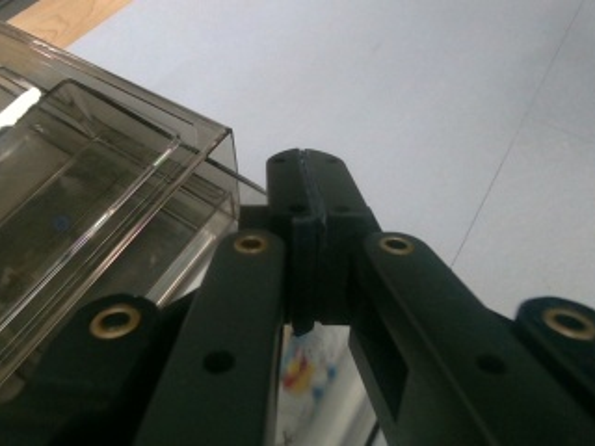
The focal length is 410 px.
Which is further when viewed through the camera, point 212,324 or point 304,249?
point 304,249

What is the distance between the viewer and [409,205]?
0.229 meters

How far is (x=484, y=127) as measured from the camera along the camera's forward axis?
261mm

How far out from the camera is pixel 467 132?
10.15 inches

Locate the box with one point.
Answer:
[19, 186]

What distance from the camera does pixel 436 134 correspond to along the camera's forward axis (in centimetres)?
25.5

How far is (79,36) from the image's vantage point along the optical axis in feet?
1.004

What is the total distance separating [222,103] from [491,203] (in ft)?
0.572

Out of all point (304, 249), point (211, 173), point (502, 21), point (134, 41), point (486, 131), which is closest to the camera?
point (304, 249)

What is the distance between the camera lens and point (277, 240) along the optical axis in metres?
0.082

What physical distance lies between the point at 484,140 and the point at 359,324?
0.210 m

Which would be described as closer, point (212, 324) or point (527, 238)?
point (212, 324)

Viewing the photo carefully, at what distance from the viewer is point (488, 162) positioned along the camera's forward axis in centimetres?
24.7

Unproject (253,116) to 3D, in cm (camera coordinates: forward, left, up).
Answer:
(25.6, 2.8, 6.8)

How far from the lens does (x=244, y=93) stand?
10.47 inches

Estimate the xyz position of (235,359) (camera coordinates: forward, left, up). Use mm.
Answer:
(54, 9, -19)

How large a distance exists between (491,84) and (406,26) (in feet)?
0.257
